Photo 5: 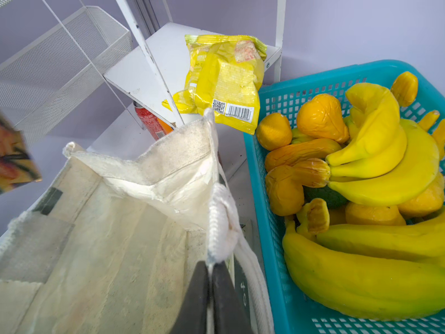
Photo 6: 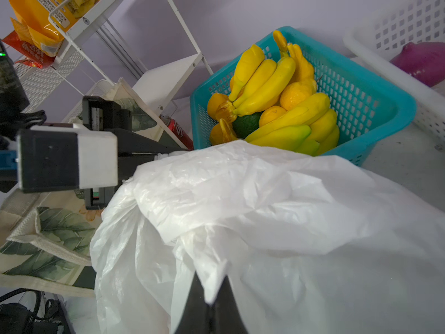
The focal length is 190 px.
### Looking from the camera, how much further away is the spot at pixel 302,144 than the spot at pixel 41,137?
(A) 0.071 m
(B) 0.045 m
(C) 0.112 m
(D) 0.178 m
D

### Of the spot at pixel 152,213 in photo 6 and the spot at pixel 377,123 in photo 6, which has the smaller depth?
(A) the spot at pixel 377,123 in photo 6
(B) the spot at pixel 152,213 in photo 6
B

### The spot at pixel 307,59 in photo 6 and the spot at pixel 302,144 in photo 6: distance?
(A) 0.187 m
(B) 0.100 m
A

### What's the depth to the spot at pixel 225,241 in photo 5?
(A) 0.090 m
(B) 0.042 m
A

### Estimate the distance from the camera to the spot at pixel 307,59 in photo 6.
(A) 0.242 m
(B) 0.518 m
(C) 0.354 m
C

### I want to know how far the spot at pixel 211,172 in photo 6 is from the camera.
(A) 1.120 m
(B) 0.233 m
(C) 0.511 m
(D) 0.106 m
D

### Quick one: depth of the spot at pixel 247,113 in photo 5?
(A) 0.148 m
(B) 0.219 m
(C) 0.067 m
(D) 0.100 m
B

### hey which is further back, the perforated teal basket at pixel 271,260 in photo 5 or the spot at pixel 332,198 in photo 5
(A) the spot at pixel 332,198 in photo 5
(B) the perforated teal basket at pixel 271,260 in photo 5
A

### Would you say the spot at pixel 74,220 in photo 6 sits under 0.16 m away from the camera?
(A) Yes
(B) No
B

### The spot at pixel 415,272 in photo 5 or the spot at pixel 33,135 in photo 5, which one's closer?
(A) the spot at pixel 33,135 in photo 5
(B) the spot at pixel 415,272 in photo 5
B

